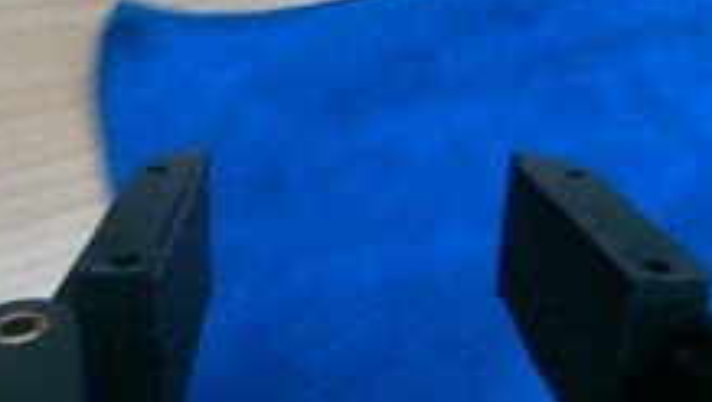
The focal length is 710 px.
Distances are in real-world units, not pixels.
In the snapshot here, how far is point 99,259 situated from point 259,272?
0.359 ft

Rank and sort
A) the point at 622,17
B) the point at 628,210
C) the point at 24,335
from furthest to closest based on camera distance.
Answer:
the point at 622,17 > the point at 628,210 > the point at 24,335

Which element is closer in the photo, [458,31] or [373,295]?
[373,295]

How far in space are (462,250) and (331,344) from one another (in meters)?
0.05

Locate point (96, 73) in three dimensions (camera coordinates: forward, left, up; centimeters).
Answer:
(21.6, 8.2, 4.0)

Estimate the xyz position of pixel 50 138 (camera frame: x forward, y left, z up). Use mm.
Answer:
(200, 90, 18)

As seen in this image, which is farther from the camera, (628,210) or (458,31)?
(458,31)

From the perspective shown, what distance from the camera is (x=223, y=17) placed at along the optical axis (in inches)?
9.33

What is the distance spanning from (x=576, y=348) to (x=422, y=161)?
5.16 inches

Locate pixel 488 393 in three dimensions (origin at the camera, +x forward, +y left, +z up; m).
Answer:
(0.173, -0.031, -0.045)

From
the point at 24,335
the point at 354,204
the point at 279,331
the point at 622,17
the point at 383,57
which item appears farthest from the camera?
the point at 622,17

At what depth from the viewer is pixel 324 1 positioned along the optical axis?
0.25 metres

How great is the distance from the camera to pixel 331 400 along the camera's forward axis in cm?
16.5

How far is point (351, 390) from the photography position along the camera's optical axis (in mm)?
167

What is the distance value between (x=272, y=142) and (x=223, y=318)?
5.8 cm

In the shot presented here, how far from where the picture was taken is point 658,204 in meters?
0.22

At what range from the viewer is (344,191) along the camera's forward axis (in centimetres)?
20.2

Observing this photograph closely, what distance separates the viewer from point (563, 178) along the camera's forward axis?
0.10 metres

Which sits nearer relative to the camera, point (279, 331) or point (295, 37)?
point (279, 331)

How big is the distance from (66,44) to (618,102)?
0.18m

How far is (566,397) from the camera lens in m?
0.09

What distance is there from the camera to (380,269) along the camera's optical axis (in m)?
0.19

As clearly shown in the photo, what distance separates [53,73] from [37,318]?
169 mm
